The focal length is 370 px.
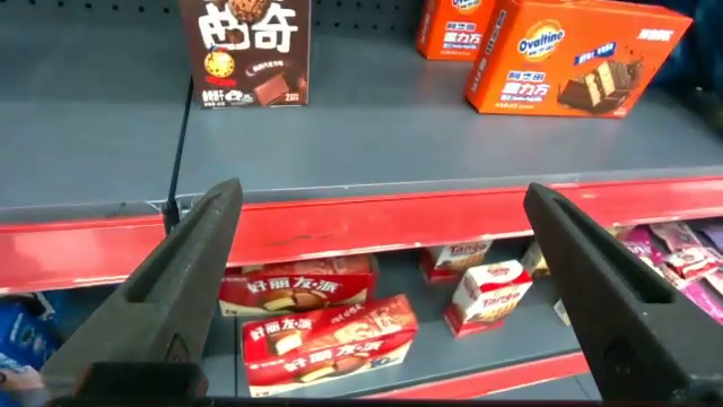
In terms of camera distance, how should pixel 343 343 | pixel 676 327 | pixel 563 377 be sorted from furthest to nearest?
pixel 563 377 > pixel 343 343 > pixel 676 327

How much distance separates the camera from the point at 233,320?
573 mm

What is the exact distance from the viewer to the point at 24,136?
25.1cm

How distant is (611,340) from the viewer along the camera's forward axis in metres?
0.08

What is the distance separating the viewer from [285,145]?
0.28m

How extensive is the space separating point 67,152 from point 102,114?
1.90 inches

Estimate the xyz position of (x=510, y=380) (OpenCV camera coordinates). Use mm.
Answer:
(251, 301, 622)

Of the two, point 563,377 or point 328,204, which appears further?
point 563,377

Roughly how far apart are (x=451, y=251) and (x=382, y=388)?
0.792ft

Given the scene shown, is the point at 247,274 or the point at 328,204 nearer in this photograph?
the point at 328,204

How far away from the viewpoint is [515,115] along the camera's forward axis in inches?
13.87

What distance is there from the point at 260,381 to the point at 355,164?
351 millimetres

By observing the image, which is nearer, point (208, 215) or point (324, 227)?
point (208, 215)

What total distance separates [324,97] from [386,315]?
31.0 centimetres

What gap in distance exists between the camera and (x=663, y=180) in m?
0.31

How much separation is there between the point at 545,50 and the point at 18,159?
39.9 centimetres

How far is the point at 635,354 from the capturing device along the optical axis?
0.242ft

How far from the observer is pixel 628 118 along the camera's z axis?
1.247ft

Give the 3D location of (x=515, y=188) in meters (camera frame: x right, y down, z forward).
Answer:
(0.116, -0.011, 0.277)

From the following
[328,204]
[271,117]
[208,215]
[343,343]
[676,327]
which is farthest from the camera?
[343,343]

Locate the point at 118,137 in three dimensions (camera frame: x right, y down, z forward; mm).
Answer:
(-174, -47, 262)

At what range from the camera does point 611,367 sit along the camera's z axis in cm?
8.1

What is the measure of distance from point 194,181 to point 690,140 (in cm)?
44.7
